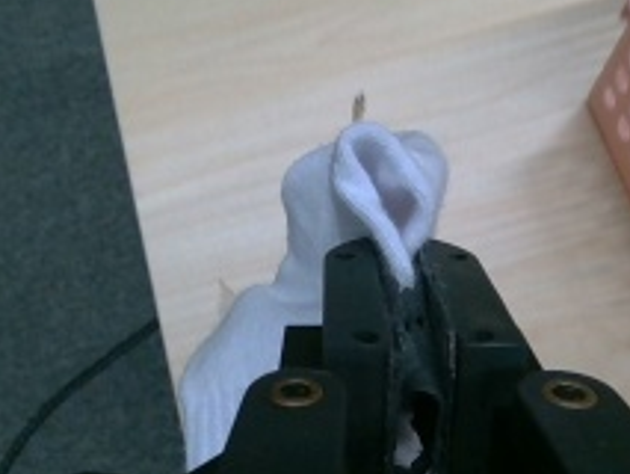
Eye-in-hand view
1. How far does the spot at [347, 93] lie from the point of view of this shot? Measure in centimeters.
30.7 cm.
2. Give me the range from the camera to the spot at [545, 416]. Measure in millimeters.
68 mm or so.
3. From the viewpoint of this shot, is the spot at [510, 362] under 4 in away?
yep
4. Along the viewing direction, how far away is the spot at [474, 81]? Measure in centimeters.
That's 30.4 cm.
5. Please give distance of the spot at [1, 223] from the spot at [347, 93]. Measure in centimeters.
Around 85.1 cm.
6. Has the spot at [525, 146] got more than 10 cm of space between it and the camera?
yep
